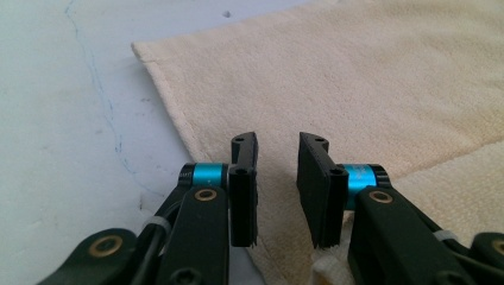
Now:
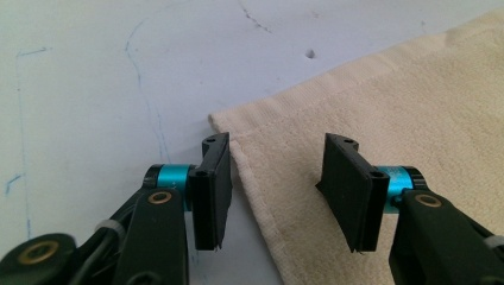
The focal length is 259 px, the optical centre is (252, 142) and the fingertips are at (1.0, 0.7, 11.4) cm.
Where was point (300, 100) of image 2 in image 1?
[213, 37]
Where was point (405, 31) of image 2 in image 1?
out of view
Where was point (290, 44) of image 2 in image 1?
[209, 7]
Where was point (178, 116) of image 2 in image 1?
[111, 56]
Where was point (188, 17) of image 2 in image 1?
out of view
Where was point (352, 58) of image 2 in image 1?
[261, 16]
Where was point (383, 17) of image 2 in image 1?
out of view
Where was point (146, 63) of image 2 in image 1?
[84, 21]
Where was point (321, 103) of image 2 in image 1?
[231, 40]
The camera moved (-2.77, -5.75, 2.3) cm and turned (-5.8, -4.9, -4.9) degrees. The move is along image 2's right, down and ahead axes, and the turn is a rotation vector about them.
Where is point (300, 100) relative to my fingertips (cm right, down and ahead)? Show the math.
In image 1: (213, 37)
Lens distortion: small
With the camera's turn undone = (213, 37) rotated by (5.8, 4.9, 4.9) degrees = (245, 4)
Parallax in y = 4 - 100 = -96 px
Pixels from centre = 4 - 142 = -138 px
Depth = (focal length * move down - pixels from centre * move ahead) / parallax = (259 * (-5.75) - (-138) * 2.3) / (-96) = (-1489.25 - (-317.4)) / (-96) = -1171.85 / (-96) = 12.2 cm
Right of the camera = (x - centre x) * depth / focal length = (300 - 252) * 12.2 / 259 = 2.3 cm
Down from the camera = (y - centre y) * depth / focal length = (100 - 142) * 12.2 / 259 = -2.0 cm
Offset = (right, down, depth) - fingertips = (2.3, -2.0, 12.2) - (1.0, 0.7, 11.4) = (1.3, -2.7, 0.8) cm
Between the fingers? no
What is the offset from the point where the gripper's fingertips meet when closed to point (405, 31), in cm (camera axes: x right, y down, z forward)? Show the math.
In image 1: out of view, so can't triangulate
Depth by eye ≈ 16.2 cm
Right of the camera = (x - centre x) * depth / focal length = (405 - 252) * 16.2 / 259 = 9.6 cm
Down from the camera = (y - centre y) * depth / focal length = (31 - 142) * 16.2 / 259 = -6.9 cm
Offset = (right, down, depth) - fingertips = (9.6, -6.9, 16.2) - (1.0, 0.7, 11.4) = (8.6, -7.6, 4.8) cm
Between the fingers? no
